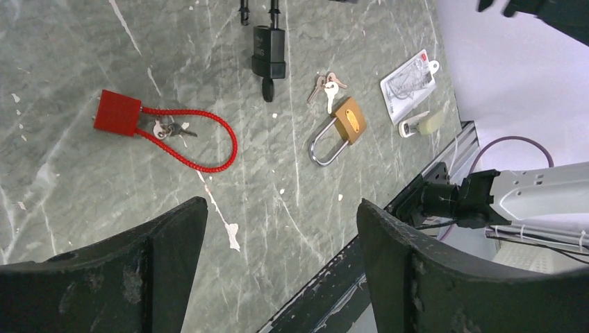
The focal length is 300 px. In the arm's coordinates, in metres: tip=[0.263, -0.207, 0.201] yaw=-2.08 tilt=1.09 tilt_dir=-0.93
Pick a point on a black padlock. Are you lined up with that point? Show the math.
Black padlock: pixel (269, 65)
Where the gripper would land if it went straight down: (170, 192)
Offset right in the picture ≈ 0.086 m
Offset up in the picture ≈ 0.139 m
Picture right, in the arm's axes = (cos(yaw), sin(yaw)) = (cos(-2.08), sin(-2.08)) = (-0.487, -0.873)
Picture up, in the arm's axes = (-sin(yaw), cos(yaw)) = (0.873, -0.487)
Move = offset right × picture right + offset up × picture up = 0.086 × (-0.487, -0.873) + 0.139 × (0.873, -0.487) = (0.079, -0.143) m
New position = tip + move = (0.263, -0.207) + (0.079, -0.143) = (0.342, -0.350) m
Distance to move = √(0.079² + (-0.143)²) = 0.163 m
Lined up (within 0.02 m)? 0.163 ≥ 0.02, so no
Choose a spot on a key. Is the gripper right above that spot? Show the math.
Key: pixel (319, 86)
Where the gripper would land if it went straight down: (170, 192)
Offset right in the picture ≈ 0.192 m
Offset up in the picture ≈ 0.148 m
Picture right, in the arm's axes = (cos(yaw), sin(yaw)) = (cos(-2.08), sin(-2.08)) = (-0.487, -0.873)
Picture up, in the arm's axes = (-sin(yaw), cos(yaw)) = (0.873, -0.487)
Move = offset right × picture right + offset up × picture up = 0.192 × (-0.487, -0.873) + 0.148 × (0.873, -0.487) = (0.036, -0.240) m
New position = tip + move = (0.263, -0.207) + (0.036, -0.240) = (0.299, -0.447) m
Distance to move = √(0.036² + (-0.240)²) = 0.243 m
Lined up (within 0.02 m)? 0.243 ≥ 0.02, so no
